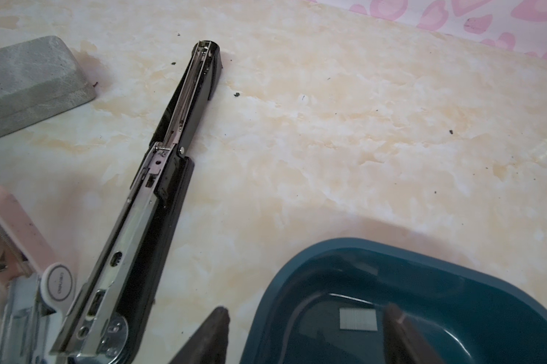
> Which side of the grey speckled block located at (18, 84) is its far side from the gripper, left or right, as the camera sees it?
left
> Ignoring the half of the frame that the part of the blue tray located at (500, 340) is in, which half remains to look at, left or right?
left
